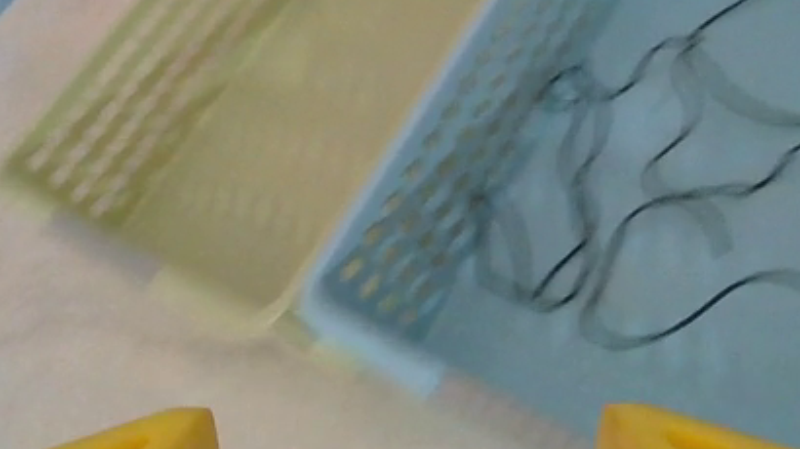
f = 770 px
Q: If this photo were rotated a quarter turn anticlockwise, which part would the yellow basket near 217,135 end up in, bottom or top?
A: Bottom
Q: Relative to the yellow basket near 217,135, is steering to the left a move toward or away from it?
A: Toward
